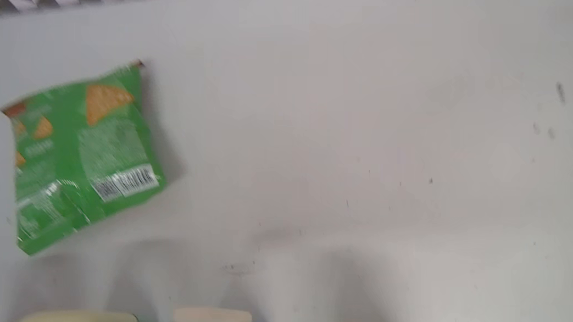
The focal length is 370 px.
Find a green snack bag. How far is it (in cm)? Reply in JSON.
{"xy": [88, 167], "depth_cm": 29.3}
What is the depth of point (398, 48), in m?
0.365
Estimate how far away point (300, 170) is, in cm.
32.7
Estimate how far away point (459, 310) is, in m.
0.283
